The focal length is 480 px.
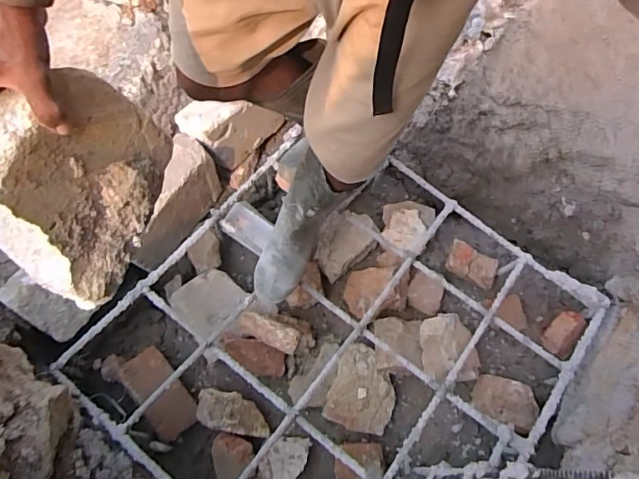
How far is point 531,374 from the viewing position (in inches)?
49.11

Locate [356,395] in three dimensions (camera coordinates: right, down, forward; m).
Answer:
(0.087, 0.368, 1.124)

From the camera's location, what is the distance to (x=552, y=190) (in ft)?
4.128

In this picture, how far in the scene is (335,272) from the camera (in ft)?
4.110

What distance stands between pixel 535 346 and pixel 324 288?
52.5 cm

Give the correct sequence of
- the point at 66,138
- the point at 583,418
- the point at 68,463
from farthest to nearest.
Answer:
the point at 583,418
the point at 68,463
the point at 66,138

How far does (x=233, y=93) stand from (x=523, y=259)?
2.642 feet

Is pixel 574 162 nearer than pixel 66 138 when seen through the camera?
No

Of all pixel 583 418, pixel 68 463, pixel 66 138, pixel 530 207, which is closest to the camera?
pixel 66 138

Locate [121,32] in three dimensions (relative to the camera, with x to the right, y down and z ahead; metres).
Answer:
(-0.485, -0.506, 1.171)

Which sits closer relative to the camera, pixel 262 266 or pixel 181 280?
pixel 262 266

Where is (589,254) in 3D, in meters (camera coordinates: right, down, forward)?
(0.706, 0.040, 1.250)

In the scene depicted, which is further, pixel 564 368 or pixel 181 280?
pixel 181 280

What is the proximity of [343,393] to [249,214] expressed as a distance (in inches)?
19.96

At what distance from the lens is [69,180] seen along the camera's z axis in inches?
19.58

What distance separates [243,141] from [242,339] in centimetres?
54.2

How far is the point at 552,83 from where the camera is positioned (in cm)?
122.4

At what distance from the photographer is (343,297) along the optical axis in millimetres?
1283

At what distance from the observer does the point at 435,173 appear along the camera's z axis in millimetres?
1313

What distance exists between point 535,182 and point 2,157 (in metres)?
1.203

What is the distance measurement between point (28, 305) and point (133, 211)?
56.0 centimetres

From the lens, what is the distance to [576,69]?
49.13 inches

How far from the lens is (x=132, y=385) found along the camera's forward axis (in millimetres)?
1072
